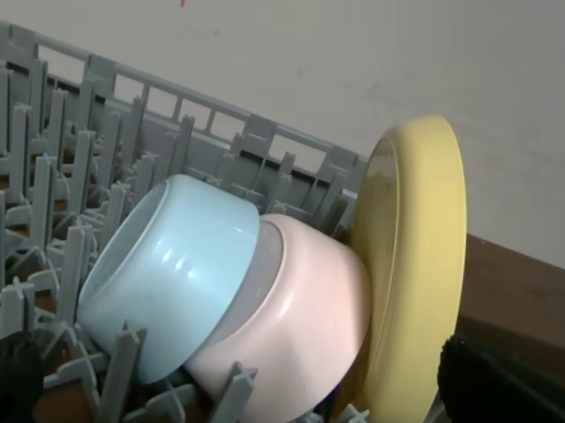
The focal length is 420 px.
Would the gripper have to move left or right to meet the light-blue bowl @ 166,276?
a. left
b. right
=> a. left
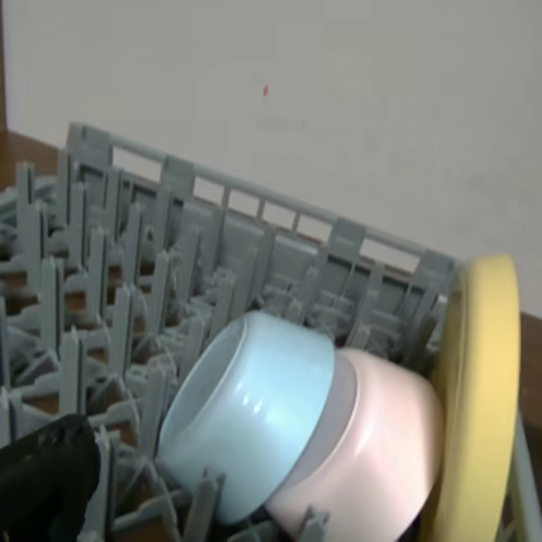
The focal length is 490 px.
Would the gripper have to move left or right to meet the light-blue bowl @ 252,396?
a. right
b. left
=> b. left
